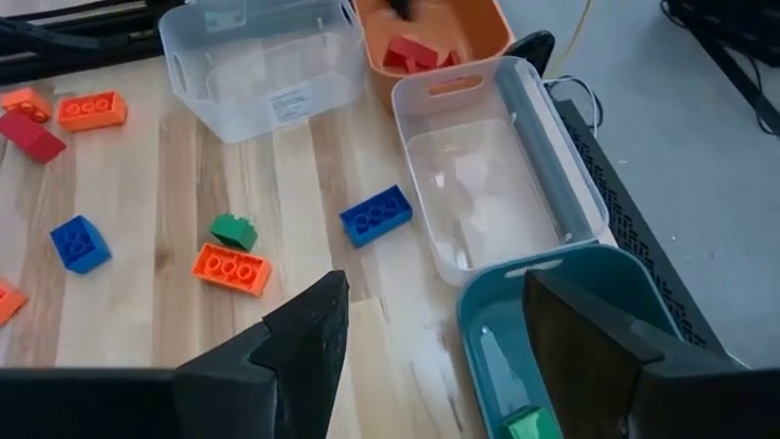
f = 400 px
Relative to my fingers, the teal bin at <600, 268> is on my right.
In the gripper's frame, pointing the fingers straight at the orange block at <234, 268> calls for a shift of 6.3 inches to the left and 4.5 inches down.
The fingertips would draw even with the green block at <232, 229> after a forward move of 9.9 inches.
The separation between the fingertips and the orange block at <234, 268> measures 12.0 inches.
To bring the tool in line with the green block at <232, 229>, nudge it left.
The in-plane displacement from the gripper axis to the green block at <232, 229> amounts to 6.5 inches to the left and 3.3 inches down.
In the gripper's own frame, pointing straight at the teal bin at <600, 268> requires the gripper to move down.
